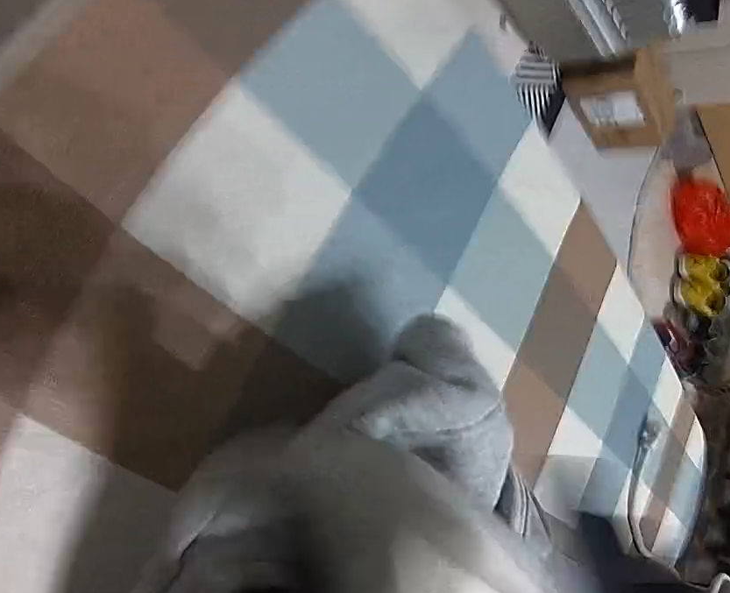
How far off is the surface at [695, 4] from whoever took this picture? approximately 77.8 cm
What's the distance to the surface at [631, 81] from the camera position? approximately 98.6 cm
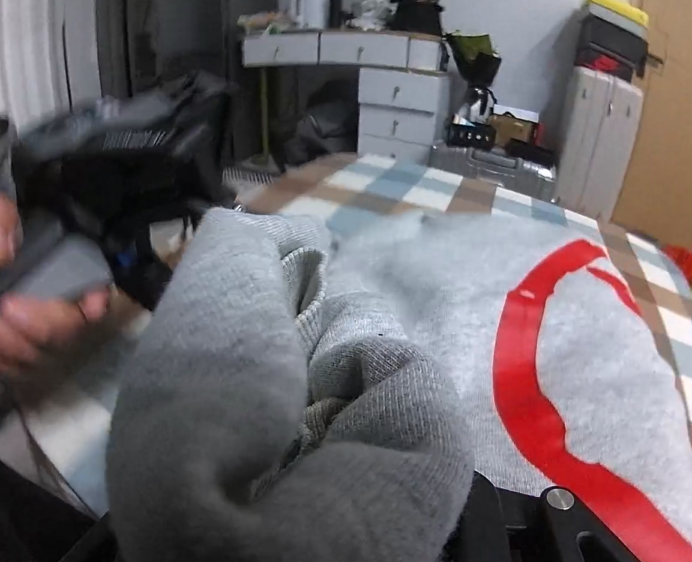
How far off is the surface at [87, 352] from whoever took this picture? approximately 24.0 cm
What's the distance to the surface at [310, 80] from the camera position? approximately 175.3 cm
